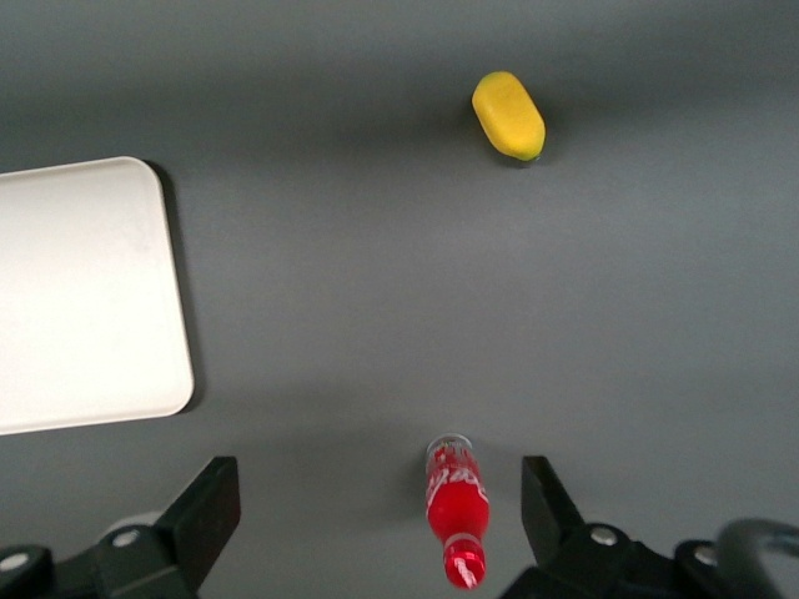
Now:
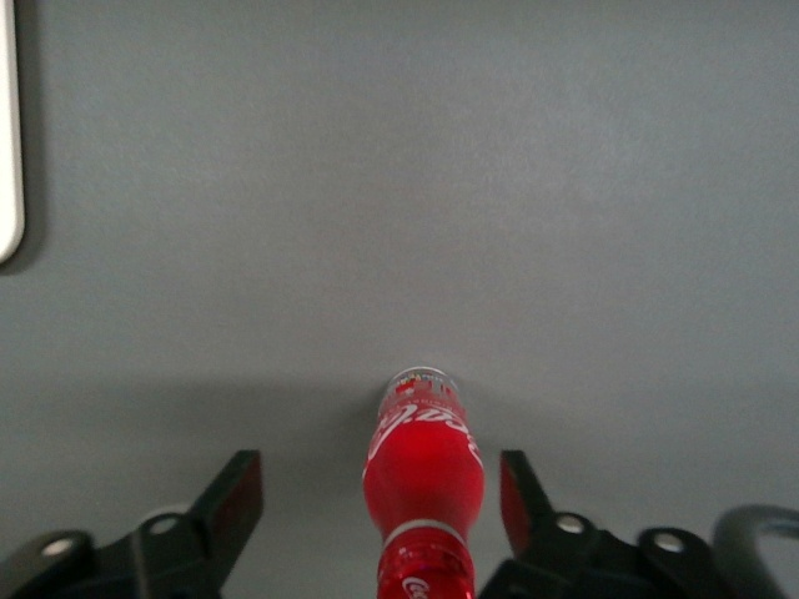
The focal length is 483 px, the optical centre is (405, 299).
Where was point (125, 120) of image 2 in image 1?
[245, 311]
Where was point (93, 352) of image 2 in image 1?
[244, 453]
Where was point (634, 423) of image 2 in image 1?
[584, 451]
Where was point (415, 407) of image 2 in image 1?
[447, 470]
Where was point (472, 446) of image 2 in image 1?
[481, 490]
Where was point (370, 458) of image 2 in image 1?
[428, 505]
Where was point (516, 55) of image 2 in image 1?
[477, 240]
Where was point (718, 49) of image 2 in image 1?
[601, 218]
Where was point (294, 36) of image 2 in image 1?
[340, 248]
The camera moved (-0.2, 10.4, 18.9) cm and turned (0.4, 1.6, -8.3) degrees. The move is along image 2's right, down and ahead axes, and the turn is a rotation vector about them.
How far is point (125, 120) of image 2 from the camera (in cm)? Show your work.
In image 1: (245, 311)
Lens distortion: small
Corrected for the turn = (245, 311) rotated by (-0.4, -1.6, 8.3) degrees = (230, 290)
Parallax in y = 290 − 120 = 170 px
Pixels from centre = 290 − 299 = -9 px
Depth = (focal length × move down − pixels from centre × move ahead) / parallax = (483 × 10.4 − (-9) × 18.9) / 170 = (5023.2 − (-170.1)) / 170 = 5193.3 / 170 = 30.5 cm
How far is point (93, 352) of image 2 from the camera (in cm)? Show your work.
In image 1: (244, 453)
Lens distortion: small
Corrected for the turn = (244, 453) rotated by (-0.4, -1.6, 8.3) degrees = (207, 432)
Parallax in x = 207 − 93 = 114 px
Pixels from centre = 207 − 405 = -198 px
Depth = (focal length × move right − pixels from centre × move ahead) / parallax = (483 × (-0.2) − (-198) × 18.9) / 114 = (-96.6 − (-3742.2)) / 114 = 3645.6 / 114 = 32.0 cm
